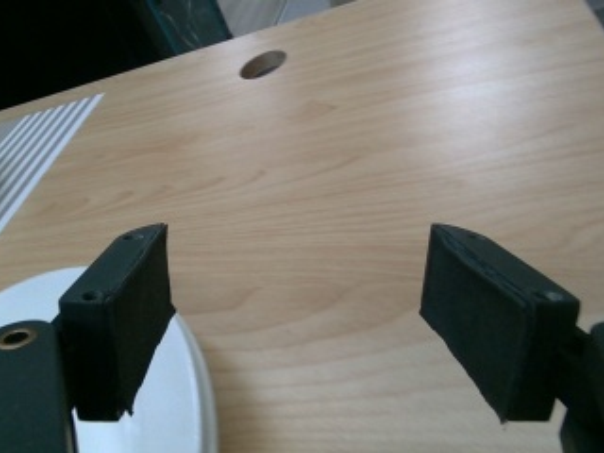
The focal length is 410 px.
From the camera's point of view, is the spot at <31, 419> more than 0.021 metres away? Yes.
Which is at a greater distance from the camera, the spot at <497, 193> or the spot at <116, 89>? The spot at <116, 89>.
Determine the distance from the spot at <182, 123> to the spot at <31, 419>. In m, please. About 0.359 metres.
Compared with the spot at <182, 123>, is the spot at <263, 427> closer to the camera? Yes.
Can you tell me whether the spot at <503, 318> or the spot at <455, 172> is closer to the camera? The spot at <503, 318>.
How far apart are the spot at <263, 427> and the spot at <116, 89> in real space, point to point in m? About 0.463 metres.
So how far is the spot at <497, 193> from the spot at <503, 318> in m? About 0.162 metres.
